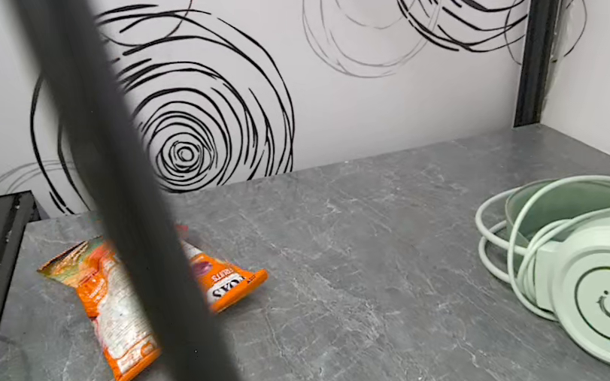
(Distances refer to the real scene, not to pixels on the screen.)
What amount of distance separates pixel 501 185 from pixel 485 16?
0.922 ft

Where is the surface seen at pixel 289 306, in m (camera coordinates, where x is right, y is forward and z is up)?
(-0.011, 0.421, -0.092)

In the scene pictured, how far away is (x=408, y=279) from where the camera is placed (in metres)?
0.44

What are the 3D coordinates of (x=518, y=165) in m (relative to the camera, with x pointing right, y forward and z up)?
(0.276, 0.631, 0.029)

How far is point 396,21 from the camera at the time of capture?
698 mm

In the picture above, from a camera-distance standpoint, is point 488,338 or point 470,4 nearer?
point 488,338

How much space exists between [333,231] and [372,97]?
0.27m

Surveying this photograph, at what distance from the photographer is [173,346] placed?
2.24 inches

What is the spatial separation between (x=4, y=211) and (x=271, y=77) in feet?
1.13

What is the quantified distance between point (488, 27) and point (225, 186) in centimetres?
45.0

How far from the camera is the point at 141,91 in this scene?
0.63 metres

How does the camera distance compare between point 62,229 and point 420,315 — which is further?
point 62,229

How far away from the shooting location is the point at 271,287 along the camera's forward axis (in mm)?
447

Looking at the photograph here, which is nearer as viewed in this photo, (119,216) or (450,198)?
(119,216)

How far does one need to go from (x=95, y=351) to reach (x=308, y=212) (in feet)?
0.82

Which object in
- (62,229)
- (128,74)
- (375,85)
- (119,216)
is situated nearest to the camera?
(119,216)

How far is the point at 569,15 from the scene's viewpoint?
74.6cm

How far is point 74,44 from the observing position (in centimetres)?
5.1

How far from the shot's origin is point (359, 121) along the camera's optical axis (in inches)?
28.90

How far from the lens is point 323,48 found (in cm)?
68.0

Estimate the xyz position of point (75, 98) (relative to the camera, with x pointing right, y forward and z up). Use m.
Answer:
(-0.022, 0.051, 0.008)

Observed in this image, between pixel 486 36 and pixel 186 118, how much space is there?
452 mm

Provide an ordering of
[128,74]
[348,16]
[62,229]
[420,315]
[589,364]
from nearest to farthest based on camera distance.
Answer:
[589,364], [420,315], [62,229], [128,74], [348,16]
